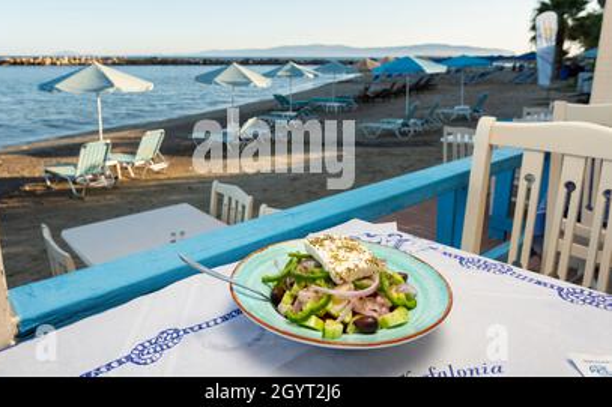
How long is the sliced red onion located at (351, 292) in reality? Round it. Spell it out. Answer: seven centimetres
